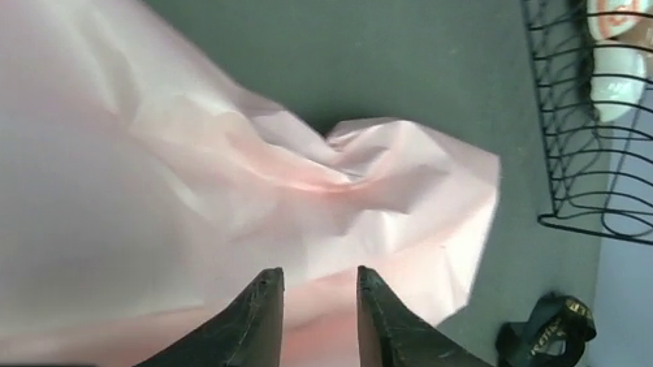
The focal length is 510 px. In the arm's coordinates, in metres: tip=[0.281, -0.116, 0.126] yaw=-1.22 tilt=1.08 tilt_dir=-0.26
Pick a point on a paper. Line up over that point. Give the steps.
Paper: pixel (152, 189)
Where the gripper would land: (141, 248)
Error right in the picture: about 0.004 m
Error up in the picture: about 0.026 m
Picture right, in the arm's axes = (cos(yaw), sin(yaw)) = (cos(-1.22), sin(-1.22)) = (0.344, -0.939)
Picture up, in the arm's axes = (-sin(yaw), cos(yaw)) = (0.939, 0.344)
Move = error right * picture right + error up * picture up = 0.004 * (0.344, -0.939) + 0.026 * (0.939, 0.344) = (0.026, 0.005) m
Goal = tip + move = (0.281, -0.116) + (0.026, 0.005) = (0.307, -0.111) m
Distance to move = sqrt(0.026^2 + 0.005^2) = 0.026 m
Lined up before the move (within 0.02 m)? 0.026 >= 0.02, so no
